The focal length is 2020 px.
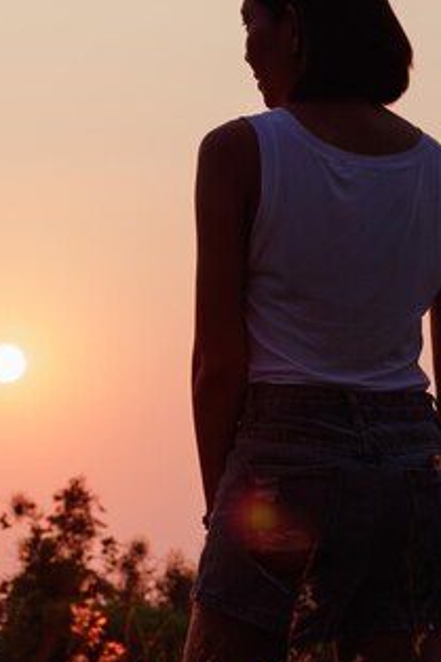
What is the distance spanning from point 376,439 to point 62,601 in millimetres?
13022

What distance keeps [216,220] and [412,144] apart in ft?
1.42

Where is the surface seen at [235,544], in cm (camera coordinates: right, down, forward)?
(2, 35, 329)

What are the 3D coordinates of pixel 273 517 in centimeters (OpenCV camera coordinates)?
(9, 30, 330)

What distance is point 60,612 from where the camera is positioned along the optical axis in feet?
51.8

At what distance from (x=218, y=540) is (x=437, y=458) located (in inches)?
15.6

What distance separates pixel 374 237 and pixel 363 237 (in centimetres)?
2

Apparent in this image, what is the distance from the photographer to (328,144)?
3431mm

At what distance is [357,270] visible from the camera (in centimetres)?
339

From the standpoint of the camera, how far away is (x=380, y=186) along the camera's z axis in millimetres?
3434

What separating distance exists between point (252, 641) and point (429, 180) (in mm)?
858

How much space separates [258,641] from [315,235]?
0.68 metres

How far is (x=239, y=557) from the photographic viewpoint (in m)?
3.28

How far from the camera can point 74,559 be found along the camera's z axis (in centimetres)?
1675

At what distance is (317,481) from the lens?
328cm

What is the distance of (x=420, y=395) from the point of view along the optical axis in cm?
346

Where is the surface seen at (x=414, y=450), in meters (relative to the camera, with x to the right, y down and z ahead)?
(0.32, 0.20, 3.38)

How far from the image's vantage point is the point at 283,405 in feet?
10.9
